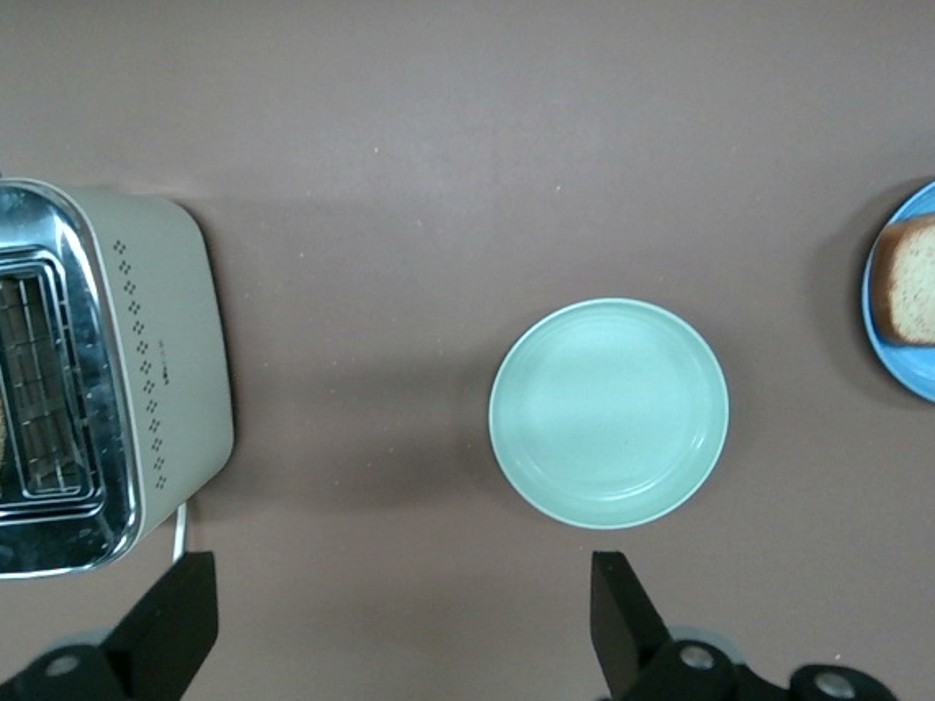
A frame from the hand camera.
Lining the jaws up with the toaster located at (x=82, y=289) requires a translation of 206 millimetres to the left and 65 millimetres up.
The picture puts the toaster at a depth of 374 millimetres.
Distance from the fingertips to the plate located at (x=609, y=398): 412 millimetres.
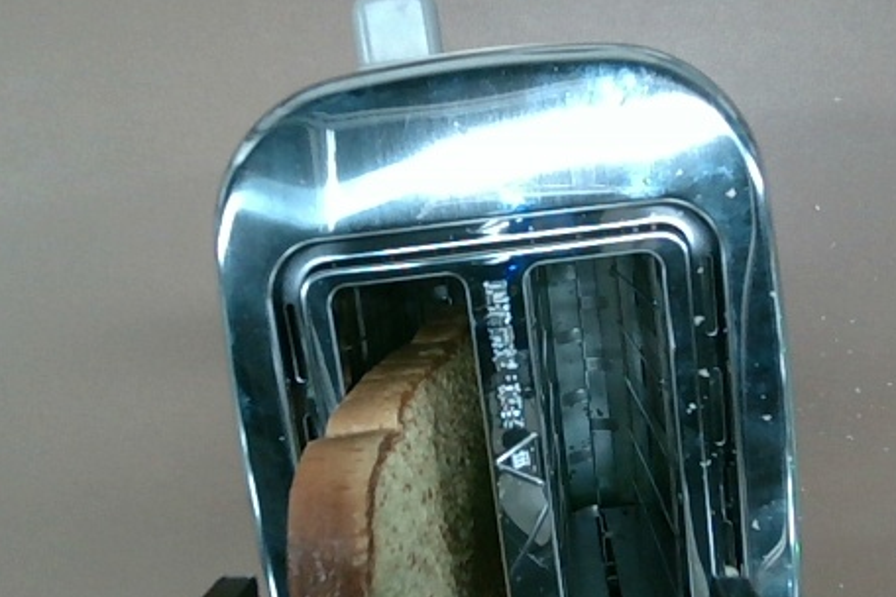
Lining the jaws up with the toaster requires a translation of 18 millimetres to the right and 87 millimetres up.
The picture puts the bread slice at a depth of 181 millimetres.
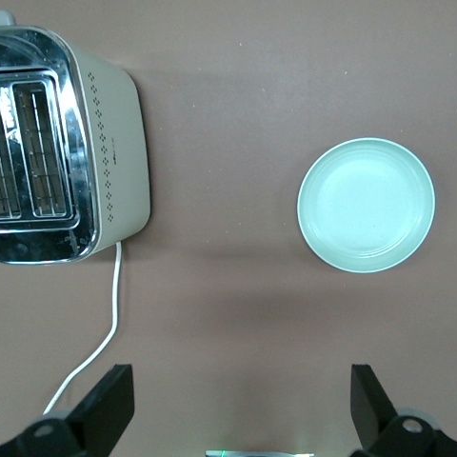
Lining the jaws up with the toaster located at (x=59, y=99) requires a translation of 203 millimetres to the left and 180 millimetres up.
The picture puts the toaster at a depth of 375 millimetres.
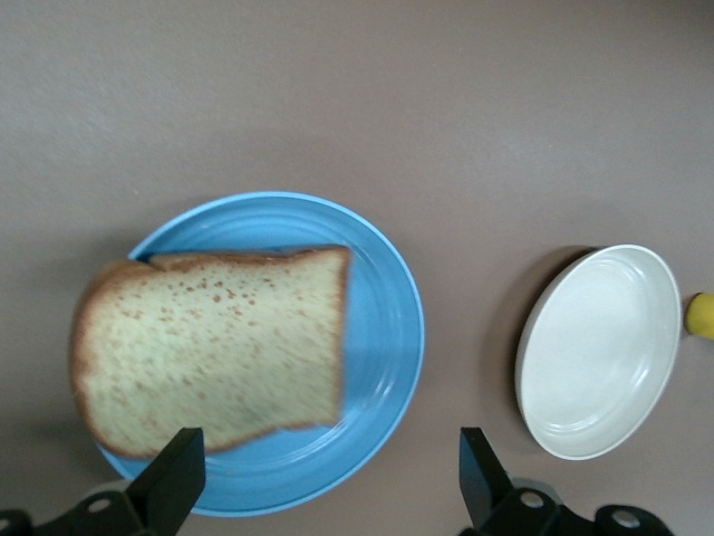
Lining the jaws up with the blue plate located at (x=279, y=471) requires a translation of 43 millimetres to the left and 78 millimetres down.
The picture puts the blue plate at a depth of 281 millimetres.
